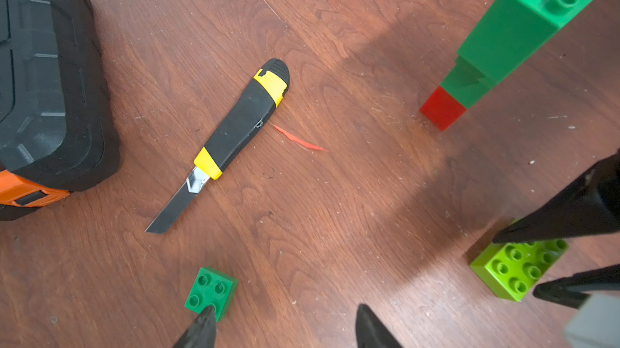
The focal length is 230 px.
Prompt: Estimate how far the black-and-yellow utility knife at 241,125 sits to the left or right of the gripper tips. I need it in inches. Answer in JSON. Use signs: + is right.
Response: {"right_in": -1.9}

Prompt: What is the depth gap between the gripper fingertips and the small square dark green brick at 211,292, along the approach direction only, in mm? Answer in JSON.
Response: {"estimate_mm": 71}

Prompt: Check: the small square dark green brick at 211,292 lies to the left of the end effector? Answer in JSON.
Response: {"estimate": true}

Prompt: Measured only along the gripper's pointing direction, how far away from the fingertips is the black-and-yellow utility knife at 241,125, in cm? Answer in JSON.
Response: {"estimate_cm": 17.4}

